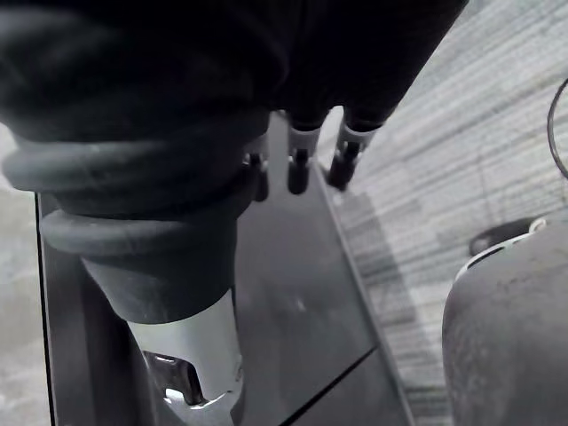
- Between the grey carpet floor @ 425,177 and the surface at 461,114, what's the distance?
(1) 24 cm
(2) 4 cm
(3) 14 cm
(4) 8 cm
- (3)
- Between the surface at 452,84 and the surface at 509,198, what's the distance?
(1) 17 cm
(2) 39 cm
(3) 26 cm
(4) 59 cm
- (3)
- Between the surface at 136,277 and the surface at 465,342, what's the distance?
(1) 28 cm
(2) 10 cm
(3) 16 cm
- (3)
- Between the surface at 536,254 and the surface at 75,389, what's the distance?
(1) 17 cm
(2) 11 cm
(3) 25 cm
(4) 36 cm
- (3)
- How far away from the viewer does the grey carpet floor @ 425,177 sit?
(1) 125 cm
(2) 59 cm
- (2)
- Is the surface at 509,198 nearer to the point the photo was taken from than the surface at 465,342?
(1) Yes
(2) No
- (2)
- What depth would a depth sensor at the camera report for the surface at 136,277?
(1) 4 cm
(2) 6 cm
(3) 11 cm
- (2)
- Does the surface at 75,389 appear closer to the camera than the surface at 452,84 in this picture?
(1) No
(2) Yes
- (2)
